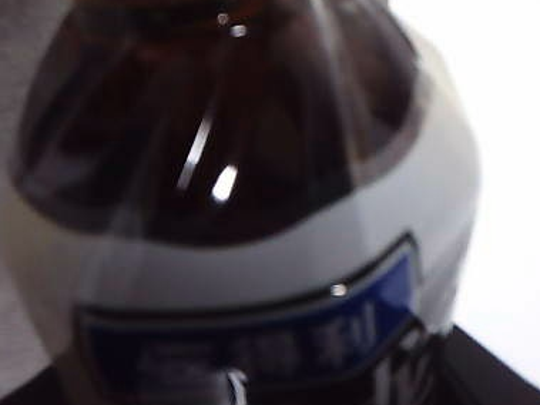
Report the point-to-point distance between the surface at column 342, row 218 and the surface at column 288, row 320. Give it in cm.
I get 12.6 cm.
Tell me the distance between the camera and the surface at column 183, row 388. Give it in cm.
I'd say 8.2 cm.
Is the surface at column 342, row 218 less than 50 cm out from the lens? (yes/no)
yes
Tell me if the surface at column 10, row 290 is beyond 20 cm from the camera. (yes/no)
yes
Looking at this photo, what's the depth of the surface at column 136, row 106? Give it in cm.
30.2 cm.
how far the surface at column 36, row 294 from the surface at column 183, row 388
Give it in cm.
Estimated: 25.9 cm.
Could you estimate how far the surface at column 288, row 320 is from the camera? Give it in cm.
Depth: 21.0 cm.
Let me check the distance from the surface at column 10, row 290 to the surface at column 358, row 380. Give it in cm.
They're about 27.6 cm apart.
